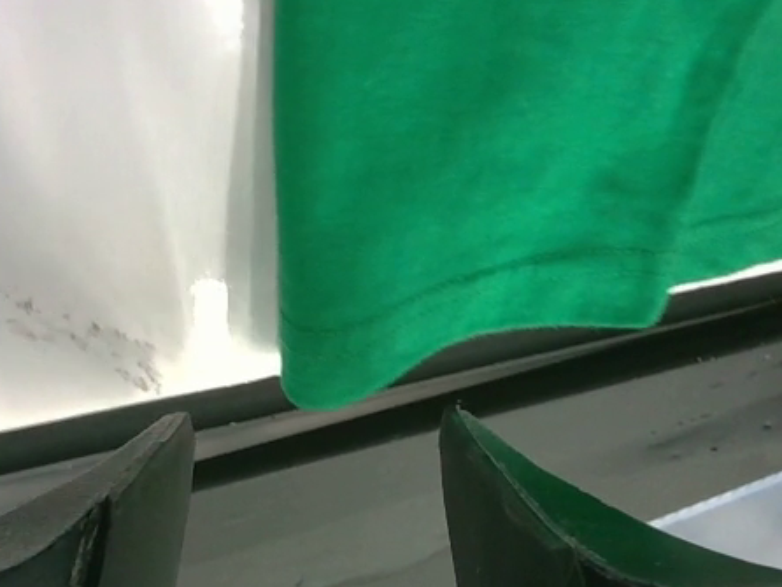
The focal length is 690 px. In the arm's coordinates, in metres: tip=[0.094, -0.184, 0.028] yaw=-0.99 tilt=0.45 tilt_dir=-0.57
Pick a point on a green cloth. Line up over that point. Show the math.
Green cloth: at (546, 123)
Spot straight below the gripper: (293, 399)
Gap right in the image ≈ 0.061 m
Gap up in the image ≈ 0.052 m
Image right, in the arm's axes = (cos(yaw), sin(yaw)) = (cos(-0.99), sin(-0.99)) = (0.549, -0.836)
Image up, in the arm's axes = (-sin(yaw), cos(yaw)) = (0.836, 0.549)
Move = gap right * image right + gap up * image up = 0.061 * (0.549, -0.836) + 0.052 * (0.836, 0.549) = (0.077, -0.022) m
New position = tip + move = (0.094, -0.184) + (0.077, -0.022) = (0.171, -0.206) m
Distance to move = sqrt(0.077^2 + (-0.022)^2) = 0.080 m
Lined up before moving (within 0.02 m)? 0.080 >= 0.02, so no
